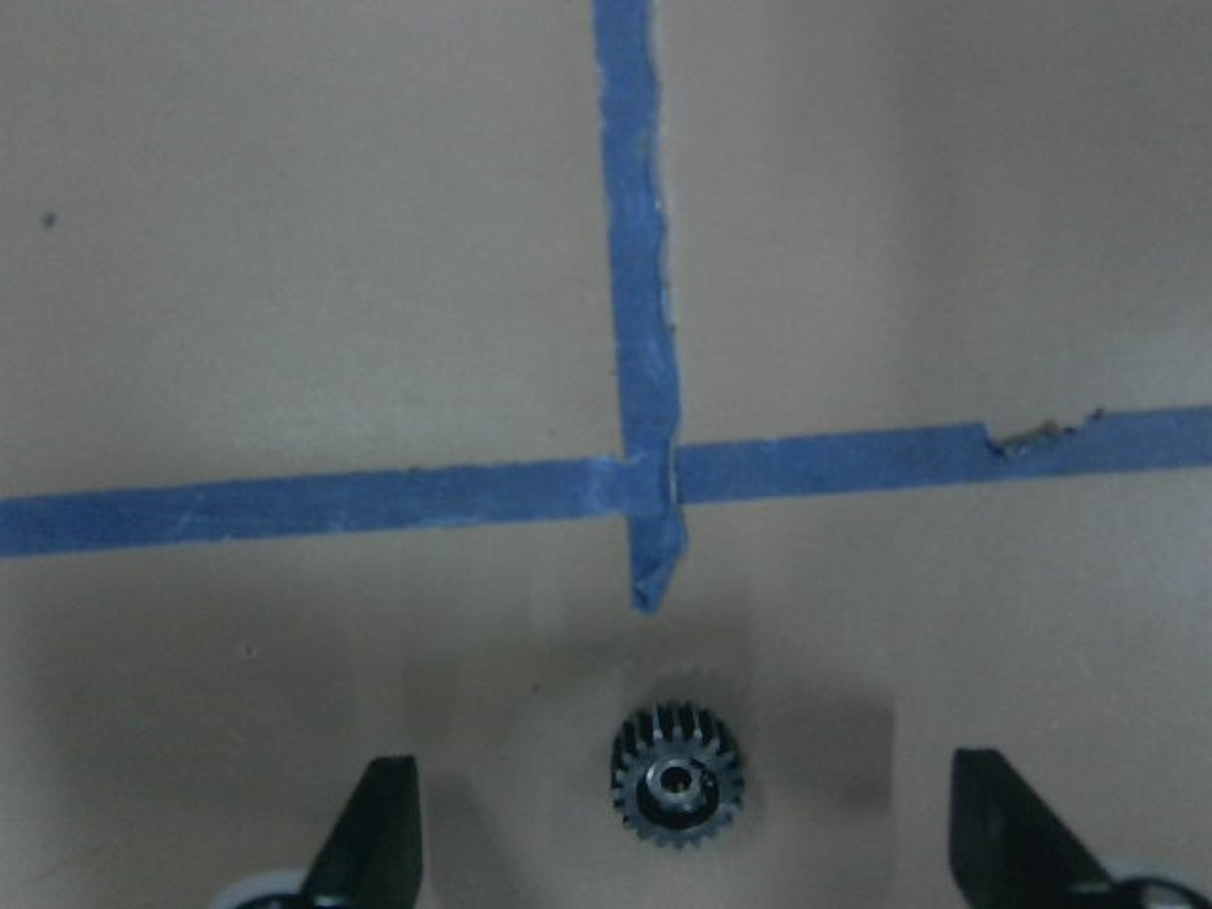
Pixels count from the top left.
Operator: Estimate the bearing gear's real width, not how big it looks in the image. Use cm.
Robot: 2.1 cm.
